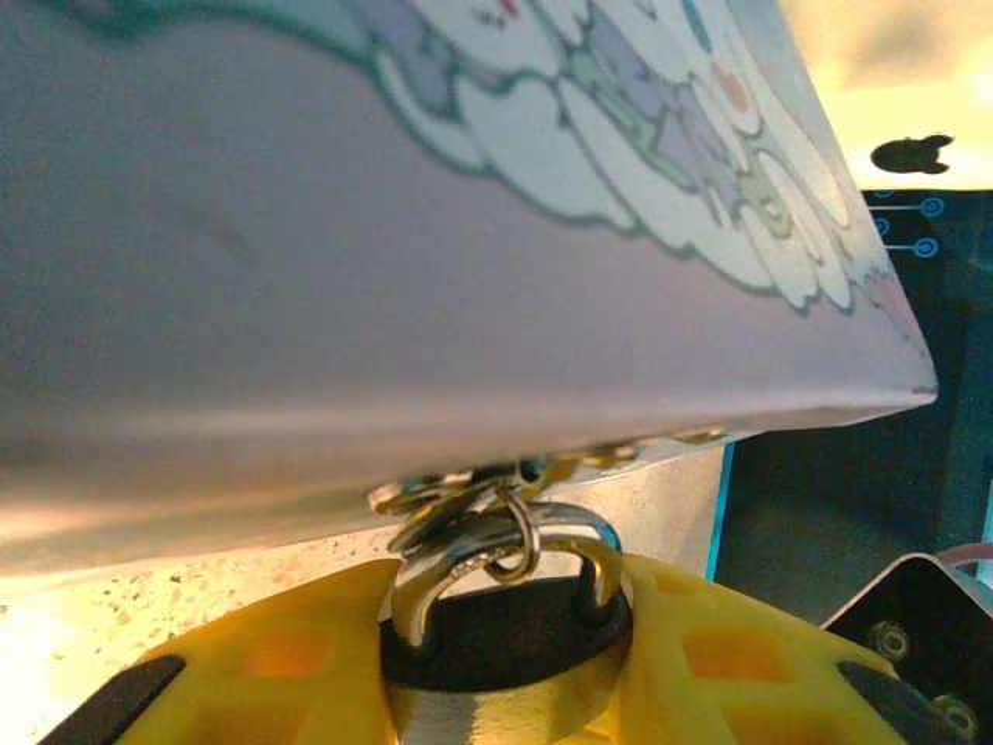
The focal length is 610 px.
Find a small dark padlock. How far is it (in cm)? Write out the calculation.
Location: (508, 666)
Opposite edges: (380, 623), (632, 623)
Apparent size = 632 − 380 = 252 px
True size ≈ 3.0 cm
Depth = focal length × true size ÷ apparent size = 610 × 3.0 ÷ 252 = 7.3 cm
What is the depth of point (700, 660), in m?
0.064
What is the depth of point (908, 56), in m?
0.313
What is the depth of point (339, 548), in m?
0.186
